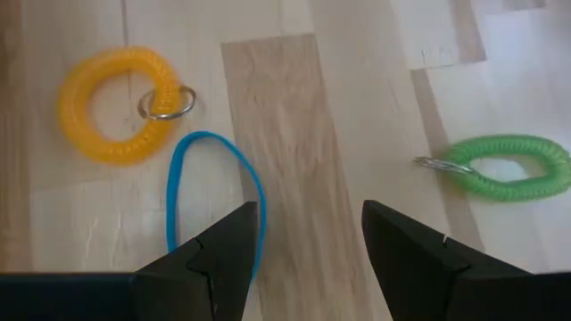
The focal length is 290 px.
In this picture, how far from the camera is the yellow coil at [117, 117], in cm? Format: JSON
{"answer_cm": 12.7}
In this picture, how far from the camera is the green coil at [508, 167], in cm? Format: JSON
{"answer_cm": 13.6}
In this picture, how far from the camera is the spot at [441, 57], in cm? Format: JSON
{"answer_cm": 14.6}
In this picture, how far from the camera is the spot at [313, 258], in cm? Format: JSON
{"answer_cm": 12.4}
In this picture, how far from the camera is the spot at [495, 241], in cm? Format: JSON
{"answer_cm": 13.1}
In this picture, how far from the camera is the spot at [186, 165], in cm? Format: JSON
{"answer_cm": 12.6}
